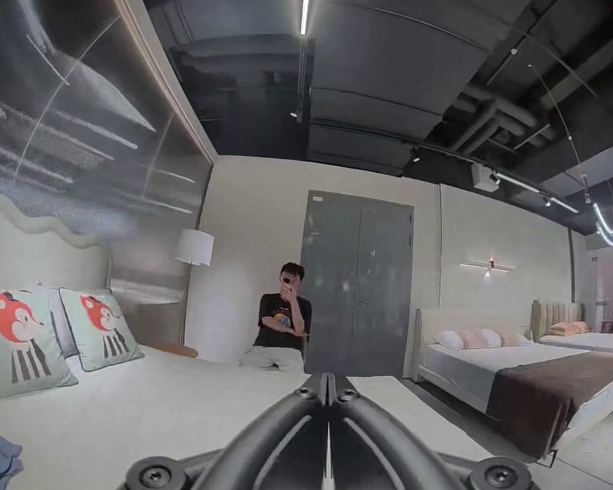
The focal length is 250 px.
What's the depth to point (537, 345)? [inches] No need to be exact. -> 82
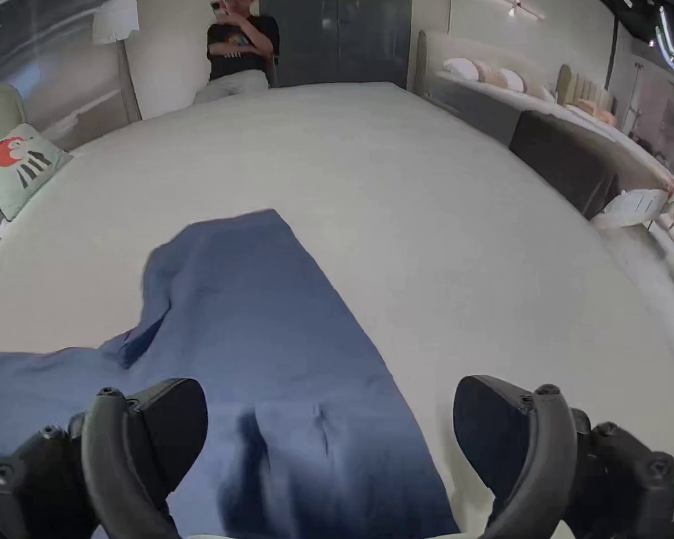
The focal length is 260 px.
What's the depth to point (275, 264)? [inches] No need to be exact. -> 9
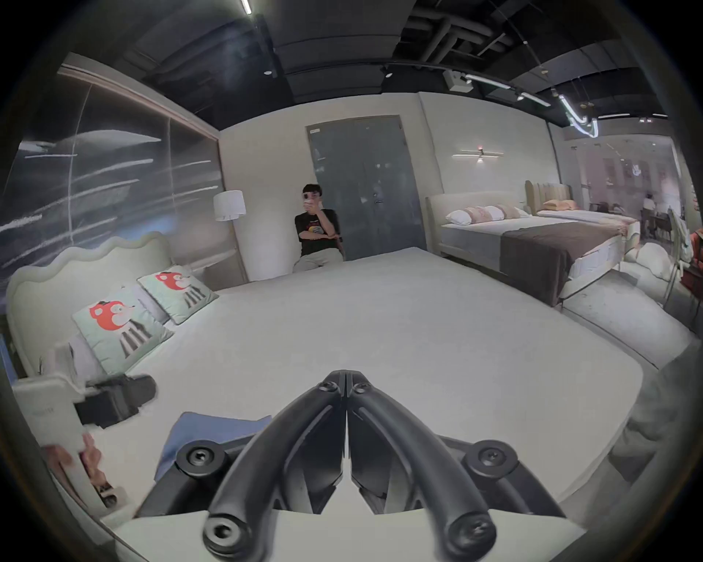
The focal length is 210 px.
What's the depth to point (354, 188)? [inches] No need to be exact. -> 110
